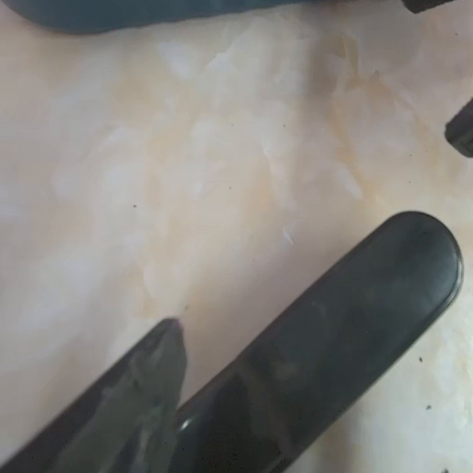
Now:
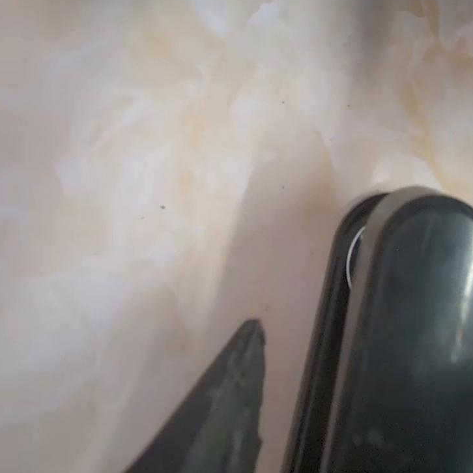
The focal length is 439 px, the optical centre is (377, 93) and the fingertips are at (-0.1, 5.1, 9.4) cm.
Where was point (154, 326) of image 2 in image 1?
[125, 295]
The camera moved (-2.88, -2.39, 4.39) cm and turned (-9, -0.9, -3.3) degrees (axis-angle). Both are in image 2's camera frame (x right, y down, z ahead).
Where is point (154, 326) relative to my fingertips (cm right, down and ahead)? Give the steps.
Match in image 1: (125, 295)
Lens distortion: small
With the camera's turn undone = (125, 295) rotated by (9, 0.9, 3.3) degrees = (139, 202)
Disparity in y = 202 - 326 = -124 px
Pixels from centre = 202 - 93 = 109 px
Depth = (focal length · move down - pixels from centre · move ahead) / disparity = (439 · (-2.39) - 109 · 4.39) / (-124) = (-1049.21 - 478.51) / (-124) = -1527.72 / (-124) = 12.3 cm
Right of the camera ≈ -6.2 cm
Down from the camera ≈ 6.1 cm
From the fingertips = (right, down, depth) - fingertips = (-6.2, 6.1, 12.3) - (-0.1, 5.1, 9.4) = (-6.1, 1.0, 2.9) cm
Between the fingers? no
